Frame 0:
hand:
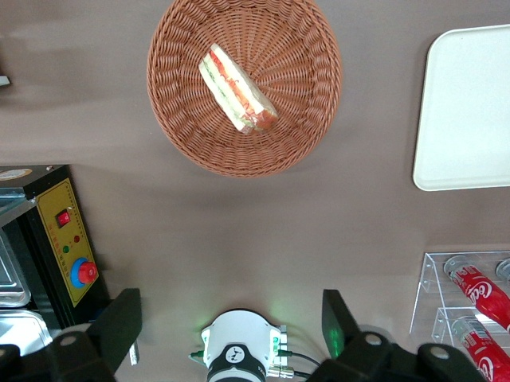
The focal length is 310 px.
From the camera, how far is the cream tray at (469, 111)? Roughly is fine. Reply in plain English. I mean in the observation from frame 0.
52 cm from the camera.

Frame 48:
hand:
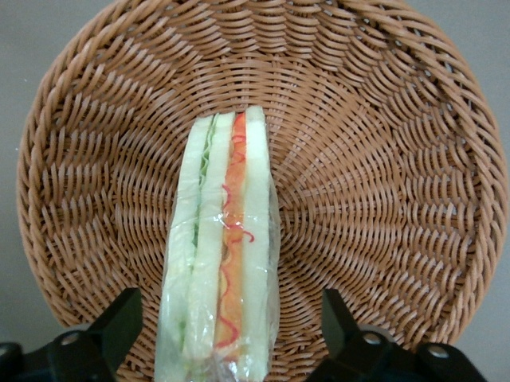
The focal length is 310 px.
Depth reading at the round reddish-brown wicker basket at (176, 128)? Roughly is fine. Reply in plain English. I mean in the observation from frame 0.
Estimated at 50 cm.

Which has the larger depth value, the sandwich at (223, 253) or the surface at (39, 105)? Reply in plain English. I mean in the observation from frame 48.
I think the surface at (39, 105).

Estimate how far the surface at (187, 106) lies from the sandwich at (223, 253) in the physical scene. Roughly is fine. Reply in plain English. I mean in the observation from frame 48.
Estimated: 12 cm.

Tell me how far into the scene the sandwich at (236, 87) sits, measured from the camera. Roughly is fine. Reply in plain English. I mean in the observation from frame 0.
The sandwich at (236, 87) sits about 42 cm away.

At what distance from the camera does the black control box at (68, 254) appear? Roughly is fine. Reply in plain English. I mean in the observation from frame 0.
Its depth is about 57 cm.

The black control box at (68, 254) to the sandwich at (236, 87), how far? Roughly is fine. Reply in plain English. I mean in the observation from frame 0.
approx 44 cm

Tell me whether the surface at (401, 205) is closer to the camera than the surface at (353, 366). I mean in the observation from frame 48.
no

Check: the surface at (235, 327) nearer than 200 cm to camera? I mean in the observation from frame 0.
yes

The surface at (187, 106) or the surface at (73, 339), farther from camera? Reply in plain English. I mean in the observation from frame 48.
That would be the surface at (187, 106).

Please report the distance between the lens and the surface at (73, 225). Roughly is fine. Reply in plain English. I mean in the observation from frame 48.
It's roughly 21 cm from the lens.

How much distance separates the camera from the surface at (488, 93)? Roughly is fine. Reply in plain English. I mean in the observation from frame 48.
Looks like 21 cm.

